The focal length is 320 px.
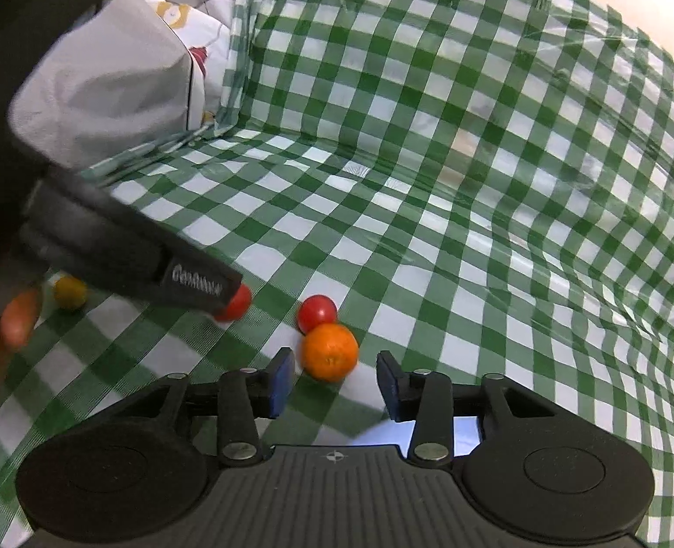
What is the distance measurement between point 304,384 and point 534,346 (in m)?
0.222

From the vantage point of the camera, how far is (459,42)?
1.074ft

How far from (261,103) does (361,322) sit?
0.386 meters

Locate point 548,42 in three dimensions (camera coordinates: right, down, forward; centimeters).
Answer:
(28.5, -31.4, 28.2)

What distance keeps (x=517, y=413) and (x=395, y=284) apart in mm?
218

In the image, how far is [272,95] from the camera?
1.438 ft

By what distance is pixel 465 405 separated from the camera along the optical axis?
87 mm

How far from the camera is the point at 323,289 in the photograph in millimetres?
268

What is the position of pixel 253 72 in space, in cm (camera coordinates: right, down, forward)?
(-12.9, -31.2, 42.3)

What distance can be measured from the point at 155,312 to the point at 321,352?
0.125 m

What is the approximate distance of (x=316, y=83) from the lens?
414 millimetres

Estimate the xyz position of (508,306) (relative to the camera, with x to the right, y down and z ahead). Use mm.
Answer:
(176, 33, 300)

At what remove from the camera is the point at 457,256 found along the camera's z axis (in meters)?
0.341

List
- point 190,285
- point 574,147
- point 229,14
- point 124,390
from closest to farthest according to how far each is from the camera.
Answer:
point 190,285, point 124,390, point 574,147, point 229,14

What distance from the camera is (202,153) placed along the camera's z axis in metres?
0.388

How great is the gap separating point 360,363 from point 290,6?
49.5cm

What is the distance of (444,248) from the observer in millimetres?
344

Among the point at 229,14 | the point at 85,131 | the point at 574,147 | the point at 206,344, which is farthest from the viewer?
the point at 229,14

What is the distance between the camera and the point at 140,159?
1.064ft

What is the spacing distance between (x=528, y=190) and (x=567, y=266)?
0.427ft

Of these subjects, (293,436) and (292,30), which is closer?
(293,436)

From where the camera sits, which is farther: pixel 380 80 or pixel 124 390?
pixel 380 80

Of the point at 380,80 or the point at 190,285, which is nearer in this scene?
the point at 190,285
